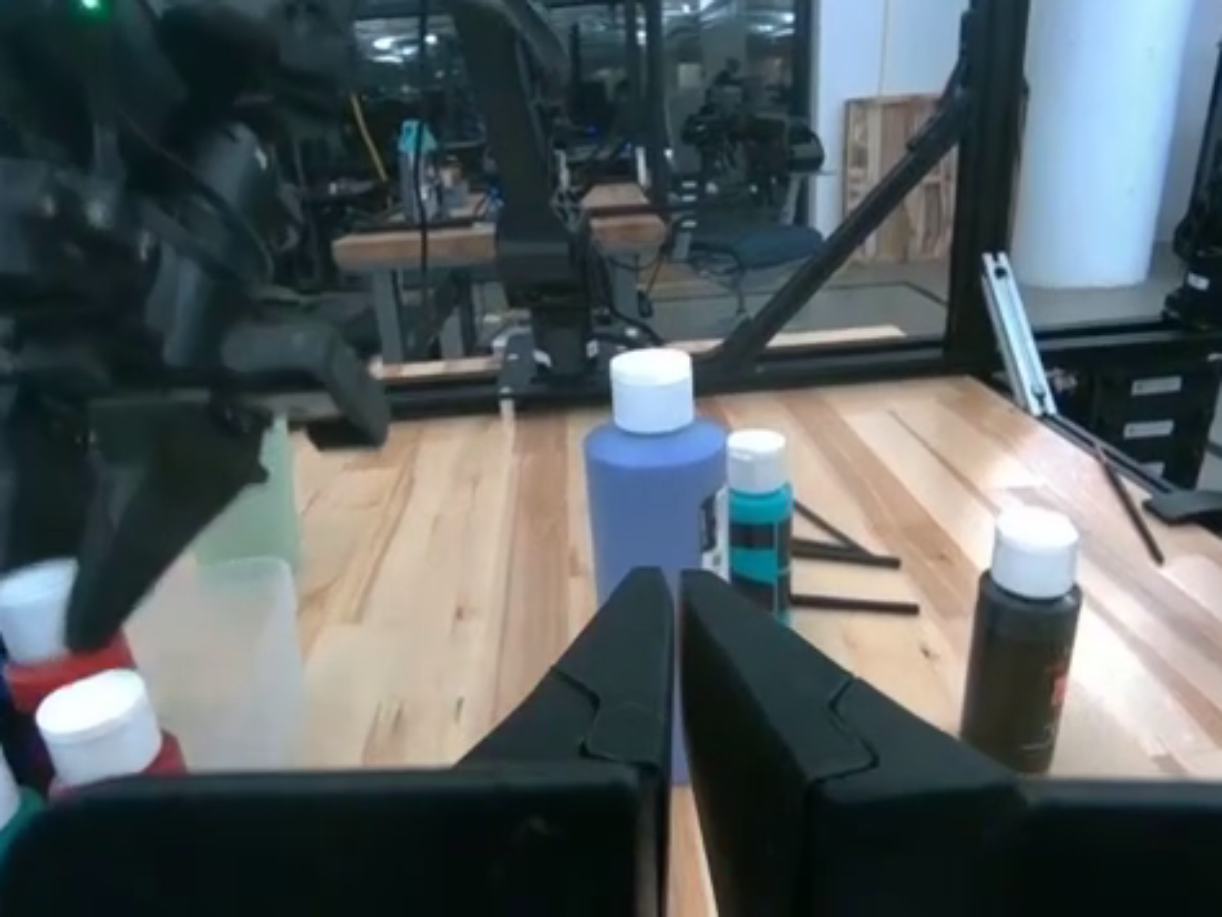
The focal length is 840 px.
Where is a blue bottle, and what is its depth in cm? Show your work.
Position in the image: (657, 448)
Opposite edges: (586, 478), (725, 469)
Size in pixels = sqrt((725 - 586)^2 + (478 - 469)^2) = 139 px
Physical size ≈ 4.5 cm
Distance = focal length * physical size / size in pixels = 840 * 4.5 / 139 = 27.2 cm
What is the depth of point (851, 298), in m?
3.713
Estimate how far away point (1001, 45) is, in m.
0.641
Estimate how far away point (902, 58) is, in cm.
386.6
